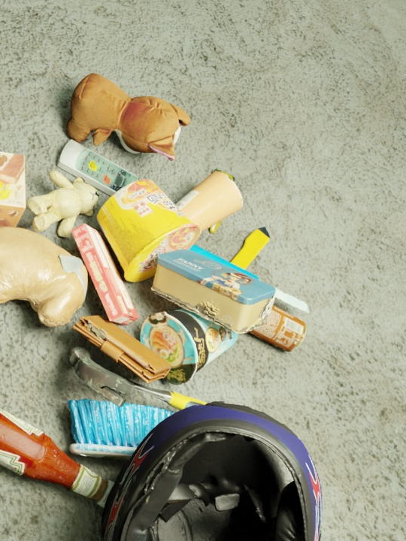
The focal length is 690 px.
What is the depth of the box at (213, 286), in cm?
101.0
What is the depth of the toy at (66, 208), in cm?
104.6
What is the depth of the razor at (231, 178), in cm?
121.7
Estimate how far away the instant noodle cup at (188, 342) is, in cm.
102.9
